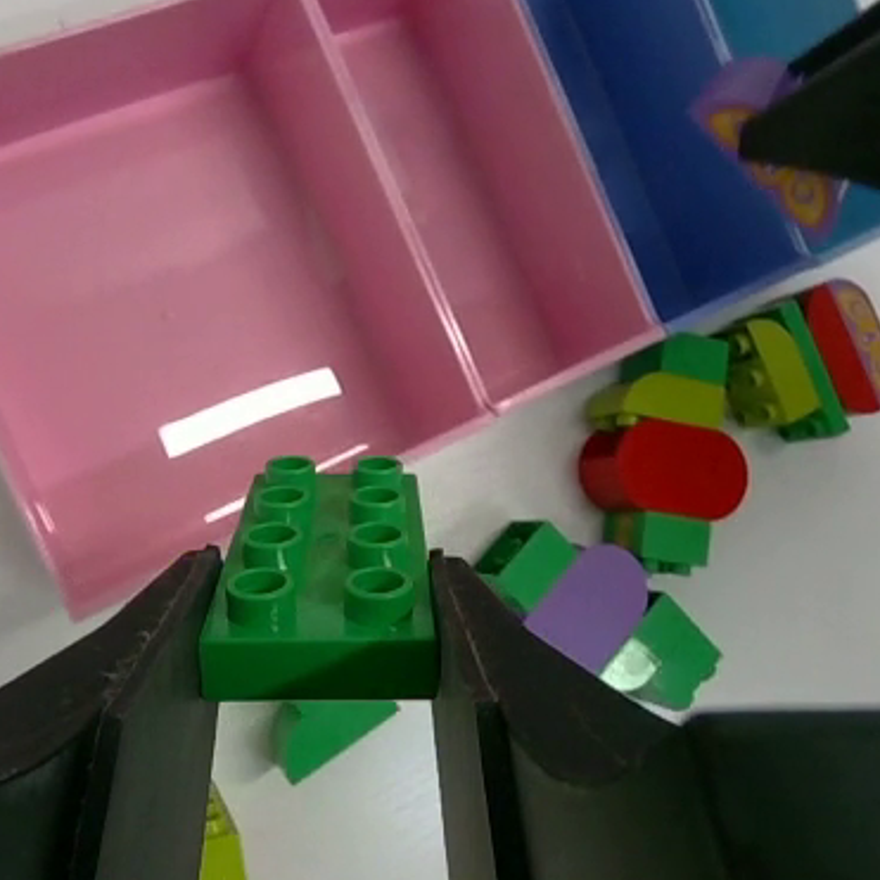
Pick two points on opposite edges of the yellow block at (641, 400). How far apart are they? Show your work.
True size ≈ 5.3 cm
Edges: (591, 400), (722, 400)
Size in pixels = 722 − 591 = 131 px
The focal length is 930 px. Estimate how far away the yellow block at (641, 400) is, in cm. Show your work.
Distance from the camera = focal length × true size / size in pixels = 930 × 5.3 / 131 = 37.6 cm
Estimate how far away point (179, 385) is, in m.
0.353
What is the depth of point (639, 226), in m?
0.415
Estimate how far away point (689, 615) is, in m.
0.411
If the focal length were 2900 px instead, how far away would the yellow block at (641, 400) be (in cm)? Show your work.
Distance from the camera = focal length × true size / size in pixels = 2900 × 5.3 / 131 = 117.3 cm
